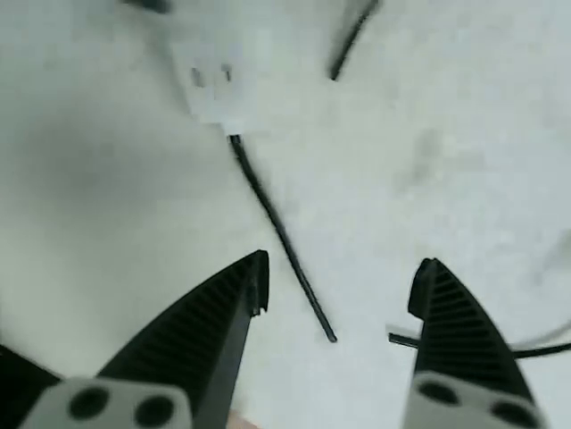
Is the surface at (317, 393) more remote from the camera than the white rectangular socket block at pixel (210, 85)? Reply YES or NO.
YES
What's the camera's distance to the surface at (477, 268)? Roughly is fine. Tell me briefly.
Estimated at 22 cm.
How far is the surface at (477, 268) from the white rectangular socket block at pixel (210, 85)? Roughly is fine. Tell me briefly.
About 16 cm, straight-line.
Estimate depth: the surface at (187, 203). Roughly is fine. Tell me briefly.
Estimated at 21 cm.
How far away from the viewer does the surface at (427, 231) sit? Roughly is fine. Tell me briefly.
That's 21 cm.
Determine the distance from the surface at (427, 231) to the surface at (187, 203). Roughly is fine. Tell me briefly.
About 12 cm apart.
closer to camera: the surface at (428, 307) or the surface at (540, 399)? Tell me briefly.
That's the surface at (428, 307).
